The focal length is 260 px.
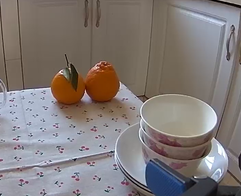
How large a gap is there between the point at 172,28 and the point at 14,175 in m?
1.152

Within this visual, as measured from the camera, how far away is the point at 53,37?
1.244m

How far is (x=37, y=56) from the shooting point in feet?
4.097

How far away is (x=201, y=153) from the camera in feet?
1.090

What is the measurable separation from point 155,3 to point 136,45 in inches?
10.70

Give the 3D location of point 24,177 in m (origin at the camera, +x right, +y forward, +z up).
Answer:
(-0.143, 0.356, -0.122)

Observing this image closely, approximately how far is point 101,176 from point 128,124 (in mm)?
169

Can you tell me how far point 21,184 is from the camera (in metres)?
0.341

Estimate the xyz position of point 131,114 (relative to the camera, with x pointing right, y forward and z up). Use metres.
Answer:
(0.026, 0.569, -0.036)

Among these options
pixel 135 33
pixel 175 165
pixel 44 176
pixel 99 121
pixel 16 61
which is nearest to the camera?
pixel 175 165

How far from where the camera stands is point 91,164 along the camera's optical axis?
0.406 meters

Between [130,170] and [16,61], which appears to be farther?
[16,61]

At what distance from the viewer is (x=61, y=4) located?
1.186 m

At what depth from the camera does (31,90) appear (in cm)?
62.2

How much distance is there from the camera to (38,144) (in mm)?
433

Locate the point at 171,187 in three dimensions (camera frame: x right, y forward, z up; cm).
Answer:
(2.5, 11.5, -4.2)

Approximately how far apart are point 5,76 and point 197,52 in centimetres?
96.5

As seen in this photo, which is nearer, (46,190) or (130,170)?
(46,190)

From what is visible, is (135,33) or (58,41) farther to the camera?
(135,33)

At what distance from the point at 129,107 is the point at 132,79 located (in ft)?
3.281

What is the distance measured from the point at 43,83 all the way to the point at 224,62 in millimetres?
918

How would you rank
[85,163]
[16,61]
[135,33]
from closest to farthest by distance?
[85,163] < [16,61] < [135,33]

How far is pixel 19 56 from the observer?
3.952 ft
